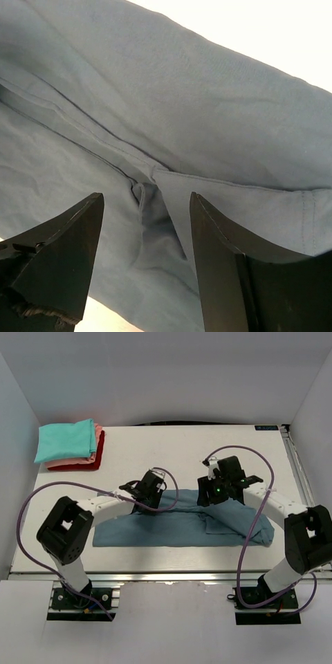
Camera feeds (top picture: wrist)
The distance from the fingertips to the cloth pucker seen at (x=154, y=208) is 0.07 meters.
